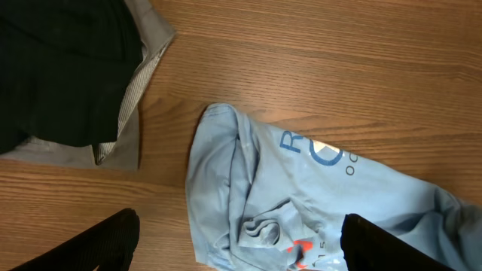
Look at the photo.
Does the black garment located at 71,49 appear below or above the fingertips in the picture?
In the picture, the black garment located at 71,49 is above the fingertips.
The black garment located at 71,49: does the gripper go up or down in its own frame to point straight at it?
In the gripper frame, pointing straight at the black garment located at 71,49 requires the gripper to move up.
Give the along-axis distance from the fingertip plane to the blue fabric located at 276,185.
Ignoring sideways offset, the blue fabric located at 276,185 is ahead of the fingertips along the gripper's axis by 20.0cm.
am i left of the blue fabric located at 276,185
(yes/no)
yes
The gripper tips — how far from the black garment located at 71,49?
The distance from the fingertips to the black garment located at 71,49 is 21.7cm.
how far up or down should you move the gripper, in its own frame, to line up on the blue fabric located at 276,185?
The gripper's vertical error to the blue fabric located at 276,185, expressed in its own frame, is 13.6cm down.
